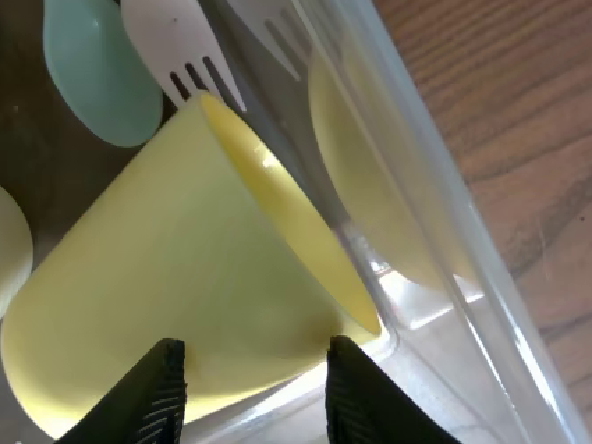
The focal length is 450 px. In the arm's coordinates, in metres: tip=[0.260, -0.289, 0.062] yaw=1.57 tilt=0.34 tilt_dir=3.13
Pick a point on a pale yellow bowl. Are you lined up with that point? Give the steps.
Pale yellow bowl: pixel (199, 260)
Where the gripper would land: (241, 271)
Offset right in the picture ≈ -0.009 m
Offset up in the picture ≈ 0.021 m
Picture right, in the arm's axes = (cos(yaw), sin(yaw)) = (cos(1.57), sin(1.57)) = (0.001, 1.000)
Picture up, in the arm's axes = (-sin(yaw), cos(yaw)) = (-1.000, 0.001)
Move = offset right × picture right + offset up × picture up = -0.009 × (0.001, 1.000) + 0.021 × (-1.000, 0.001) = (-0.021, -0.009) m
Goal = tip + move = (0.260, -0.289) + (-0.021, -0.009) = (0.239, -0.298) m
Length of the move = √((-0.021)² + (-0.009)²) = 0.023 m
Lined up (within 0.02 m)? 0.023 ≥ 0.02, so no
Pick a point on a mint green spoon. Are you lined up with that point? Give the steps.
Mint green spoon: pixel (106, 84)
Where the gripper would land: (241, 271)
Offset right in the picture ≈ -0.045 m
Offset up in the picture ≈ 0.065 m
Picture right, in the arm's axes = (cos(yaw), sin(yaw)) = (cos(1.57), sin(1.57)) = (0.001, 1.000)
Picture up, in the arm's axes = (-sin(yaw), cos(yaw)) = (-1.000, 0.001)
Move = offset right × picture right + offset up × picture up = -0.045 × (0.001, 1.000) + 0.065 × (-1.000, 0.001) = (-0.065, -0.045) m
Goal = tip + move = (0.260, -0.289) + (-0.065, -0.045) = (0.195, -0.334) m
Length of the move = √((-0.065)² + (-0.045)²) = 0.079 m
Lined up (within 0.02 m)? 0.079 ≥ 0.02, so no
